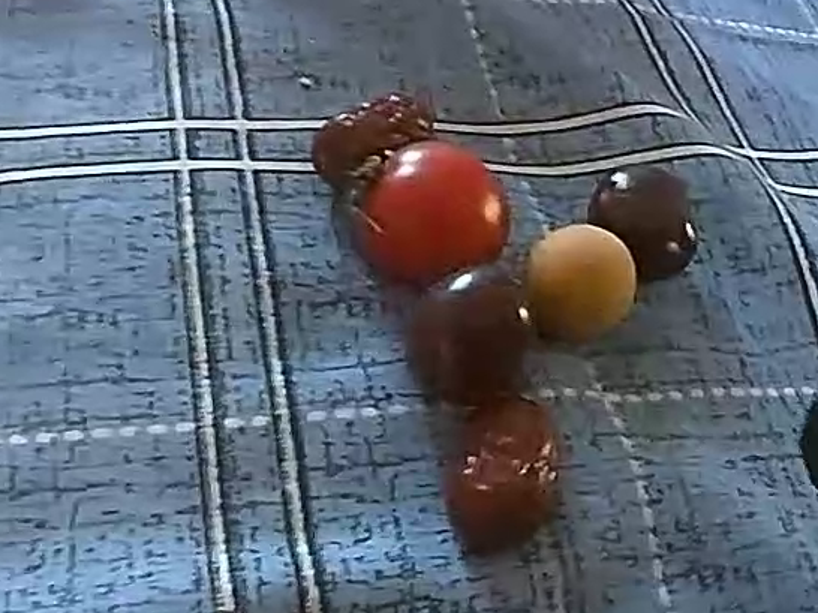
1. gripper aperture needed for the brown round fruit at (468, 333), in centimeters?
2.5
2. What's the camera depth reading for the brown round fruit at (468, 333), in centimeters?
18.1
